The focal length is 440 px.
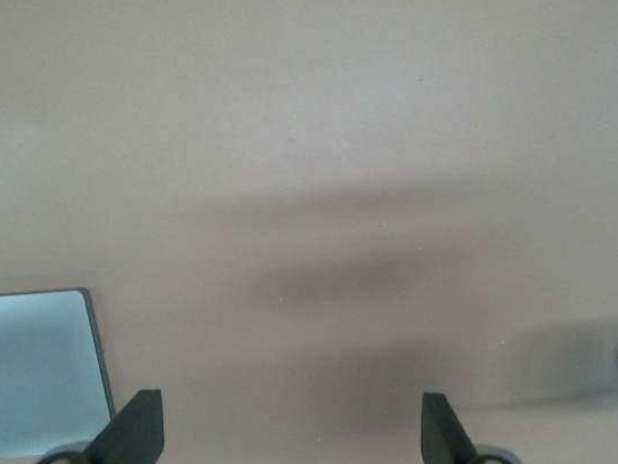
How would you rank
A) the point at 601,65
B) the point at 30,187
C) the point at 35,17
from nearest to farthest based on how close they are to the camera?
the point at 601,65
the point at 35,17
the point at 30,187

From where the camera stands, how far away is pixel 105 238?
518 millimetres

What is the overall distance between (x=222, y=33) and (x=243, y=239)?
0.726ft

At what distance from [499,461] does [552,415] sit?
1.703 ft

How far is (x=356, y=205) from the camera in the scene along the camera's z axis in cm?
49.3

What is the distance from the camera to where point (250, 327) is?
20.72 inches

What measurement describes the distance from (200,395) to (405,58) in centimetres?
45.9

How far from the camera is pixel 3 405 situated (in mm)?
555

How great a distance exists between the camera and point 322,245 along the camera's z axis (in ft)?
1.651

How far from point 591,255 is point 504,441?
25.3 centimetres

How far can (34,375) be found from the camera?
54.4cm

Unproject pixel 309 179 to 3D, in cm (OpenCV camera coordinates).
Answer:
(0.1, -5.8, 49.1)

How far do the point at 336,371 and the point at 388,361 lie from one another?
0.063 meters

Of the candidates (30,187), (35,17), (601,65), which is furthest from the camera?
(30,187)

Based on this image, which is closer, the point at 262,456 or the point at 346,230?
the point at 346,230

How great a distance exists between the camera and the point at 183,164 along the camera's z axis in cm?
49.7

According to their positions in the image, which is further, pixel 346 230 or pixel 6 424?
pixel 6 424

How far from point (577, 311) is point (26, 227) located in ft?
2.132

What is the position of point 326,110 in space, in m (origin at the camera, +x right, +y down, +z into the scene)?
(0.019, -0.131, 0.477)

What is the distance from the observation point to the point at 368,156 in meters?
0.483

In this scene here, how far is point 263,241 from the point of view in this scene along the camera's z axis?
507mm

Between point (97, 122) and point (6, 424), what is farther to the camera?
point (6, 424)

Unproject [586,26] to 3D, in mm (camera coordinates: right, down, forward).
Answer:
(287, -212, 445)
